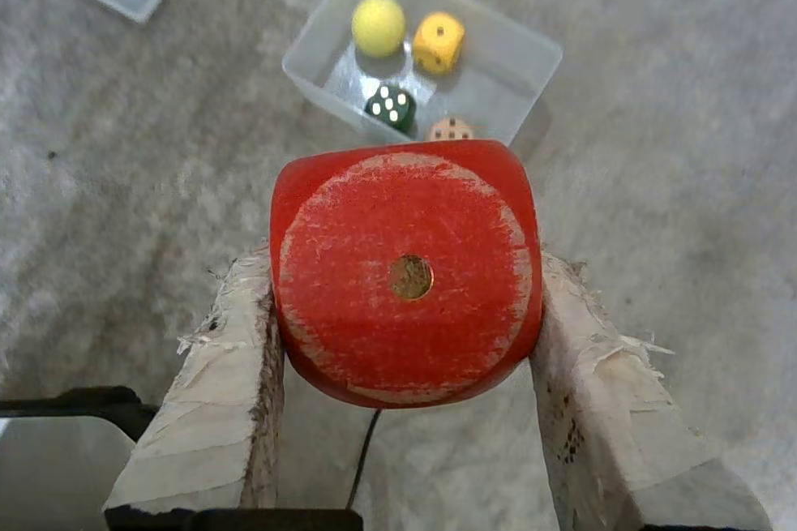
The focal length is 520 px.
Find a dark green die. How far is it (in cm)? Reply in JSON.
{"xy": [391, 106], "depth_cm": 59.3}
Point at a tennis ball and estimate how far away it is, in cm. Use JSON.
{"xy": [379, 25], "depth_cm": 60.2}
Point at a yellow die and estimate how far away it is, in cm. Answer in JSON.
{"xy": [438, 42], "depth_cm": 59.6}
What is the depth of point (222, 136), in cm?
66.1
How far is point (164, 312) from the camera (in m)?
0.644
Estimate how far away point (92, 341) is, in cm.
64.7
